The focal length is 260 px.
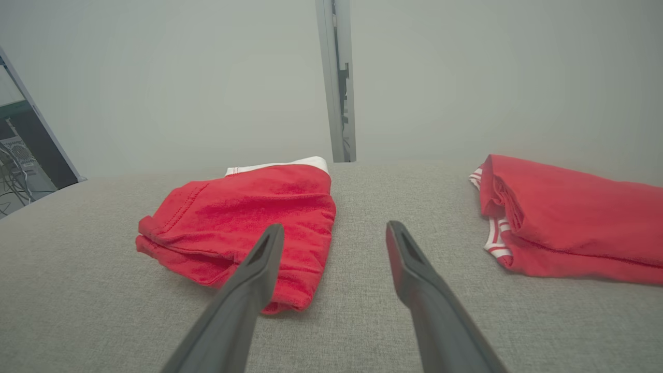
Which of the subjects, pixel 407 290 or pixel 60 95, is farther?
pixel 60 95

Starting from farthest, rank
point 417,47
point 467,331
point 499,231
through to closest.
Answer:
point 417,47 > point 499,231 > point 467,331

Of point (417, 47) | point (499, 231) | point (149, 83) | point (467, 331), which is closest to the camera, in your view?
point (467, 331)

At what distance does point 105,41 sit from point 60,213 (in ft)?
1.800

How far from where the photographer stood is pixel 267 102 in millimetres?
703

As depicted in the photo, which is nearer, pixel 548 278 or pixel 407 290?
pixel 407 290

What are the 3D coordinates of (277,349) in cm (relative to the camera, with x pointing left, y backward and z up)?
(3.7, -17.9, -10.1)

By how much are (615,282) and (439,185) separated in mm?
196

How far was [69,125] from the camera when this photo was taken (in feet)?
2.662

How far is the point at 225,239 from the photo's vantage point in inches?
8.10

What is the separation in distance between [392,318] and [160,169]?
3.074 feet

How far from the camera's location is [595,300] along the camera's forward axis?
0.181 m

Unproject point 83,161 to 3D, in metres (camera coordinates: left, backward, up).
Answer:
(0.877, -0.885, 0.161)

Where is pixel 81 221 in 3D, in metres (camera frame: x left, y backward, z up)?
(0.361, -0.361, -0.022)

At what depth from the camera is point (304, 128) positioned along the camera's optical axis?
72.9 cm

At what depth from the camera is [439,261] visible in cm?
22.6

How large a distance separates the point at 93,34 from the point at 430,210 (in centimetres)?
94.9

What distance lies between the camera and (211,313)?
0.066 metres

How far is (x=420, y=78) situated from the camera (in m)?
0.626

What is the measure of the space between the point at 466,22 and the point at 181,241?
0.700 m

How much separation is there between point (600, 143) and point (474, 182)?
2.020 feet

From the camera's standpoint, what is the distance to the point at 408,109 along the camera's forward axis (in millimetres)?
669

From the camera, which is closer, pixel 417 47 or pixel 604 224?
pixel 604 224
